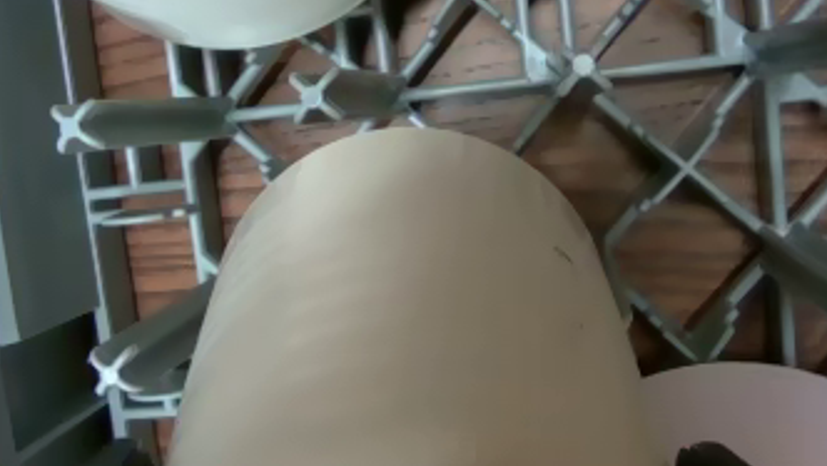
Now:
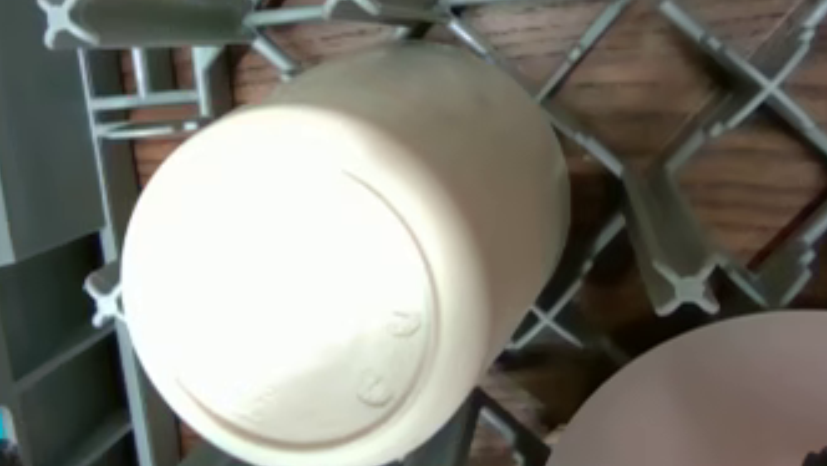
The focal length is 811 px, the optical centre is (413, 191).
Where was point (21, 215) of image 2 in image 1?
[25, 298]
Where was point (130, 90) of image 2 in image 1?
[122, 181]
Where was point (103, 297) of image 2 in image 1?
[106, 368]
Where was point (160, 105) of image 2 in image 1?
[150, 194]
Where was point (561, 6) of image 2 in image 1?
[507, 99]
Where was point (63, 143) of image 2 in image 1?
[63, 232]
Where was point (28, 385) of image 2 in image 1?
[29, 454]
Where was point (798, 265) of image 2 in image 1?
[724, 323]
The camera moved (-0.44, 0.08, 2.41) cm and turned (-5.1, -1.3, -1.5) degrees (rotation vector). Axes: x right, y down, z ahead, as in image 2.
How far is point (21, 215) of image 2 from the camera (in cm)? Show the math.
Same point in image 1: (25, 298)
Lens distortion: small
Corrected for the turn = (25, 298) rotated by (5.1, 1.3, 1.5) degrees = (48, 215)
Shift in x = 48 - 21 = 27 px
Pixels from centre = 48 - 413 = -365 px
Depth = (focal length × move right - pixels from centre × move ahead) / shift = (811 × (-0.44) - (-365) × 2.41) / 27 = (-356.84 - (-879.65)) / 27 = 522.81 / 27 = 19.4 cm
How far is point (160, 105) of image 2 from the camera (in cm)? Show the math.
Same point in image 1: (150, 194)
Lens distortion: small
Corrected for the turn = (150, 194) rotated by (5.1, 1.3, 1.5) degrees = (170, 115)
Shift in x = 170 - 160 = 10 px
Pixels from centre = 170 - 413 = -243 px
Depth = (focal length × move right - pixels from centre × move ahead) / shift = (811 × (-0.44) - (-243) × 2.41) / 10 = (-356.84 - (-585.63)) / 10 = 228.79 / 10 = 22.9 cm
